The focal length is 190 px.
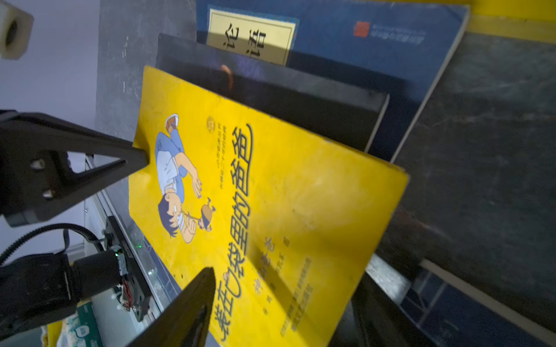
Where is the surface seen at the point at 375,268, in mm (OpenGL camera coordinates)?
(53, -51, -106)

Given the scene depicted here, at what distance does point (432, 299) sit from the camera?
84mm

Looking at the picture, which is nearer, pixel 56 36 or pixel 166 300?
pixel 166 300

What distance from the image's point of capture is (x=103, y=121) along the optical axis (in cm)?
37.8

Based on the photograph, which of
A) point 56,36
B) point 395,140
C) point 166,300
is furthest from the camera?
point 56,36

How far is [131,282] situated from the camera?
0.332m

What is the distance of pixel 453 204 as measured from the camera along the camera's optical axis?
0.086 meters

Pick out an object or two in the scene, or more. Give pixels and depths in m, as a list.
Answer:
- black book (301, 99): 0.099 m

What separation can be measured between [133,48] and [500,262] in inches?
15.57

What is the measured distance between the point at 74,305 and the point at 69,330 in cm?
38.0

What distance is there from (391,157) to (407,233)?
38 millimetres

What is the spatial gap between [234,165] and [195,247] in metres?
0.070

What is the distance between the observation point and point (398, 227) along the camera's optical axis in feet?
0.323

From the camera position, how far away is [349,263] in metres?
0.072

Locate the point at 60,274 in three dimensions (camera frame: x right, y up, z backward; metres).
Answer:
(-0.328, -0.148, -0.292)

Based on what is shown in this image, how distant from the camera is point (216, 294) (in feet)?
0.414

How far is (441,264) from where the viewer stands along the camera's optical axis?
0.090 meters

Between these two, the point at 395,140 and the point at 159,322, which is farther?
the point at 395,140
